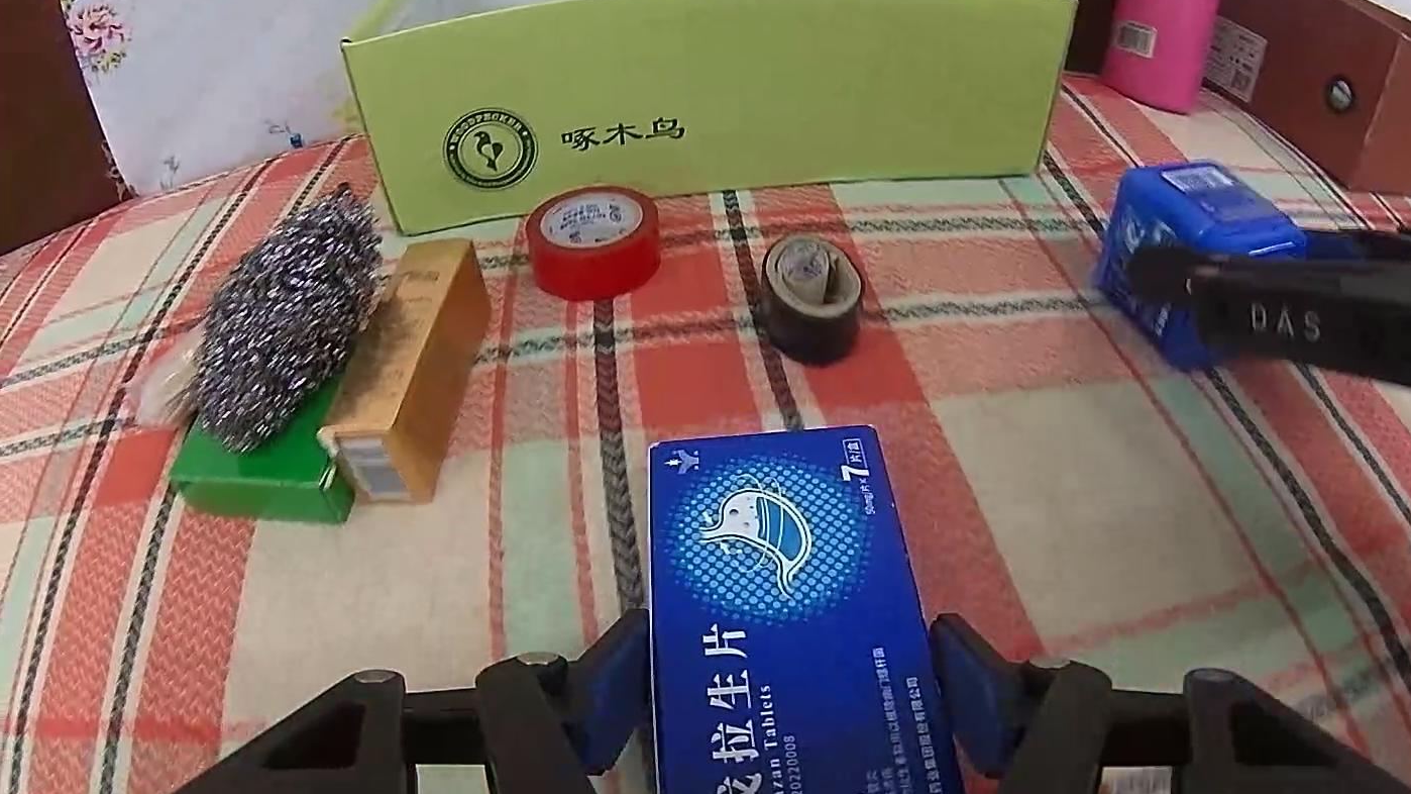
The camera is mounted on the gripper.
Q1. The arm sets a ruler down so it separates the steel scourer from the dark tape roll at column 812, row 297. Which side of the ruler is the dark tape roll at column 812, row 297 on in the image, left or right?
A1. right

Q2. Pushing it toward the image centre, which direction does the small green box at column 258, row 484 go: left or right?
A2. right

Q3. If I poke the right side of the steel scourer, as seen in the image, does it move closer to the red tape roll at column 593, row 241?
A3. no

Q4. Which side of the image is free of the gum box at column 1197, row 206, left or right?
A4. left

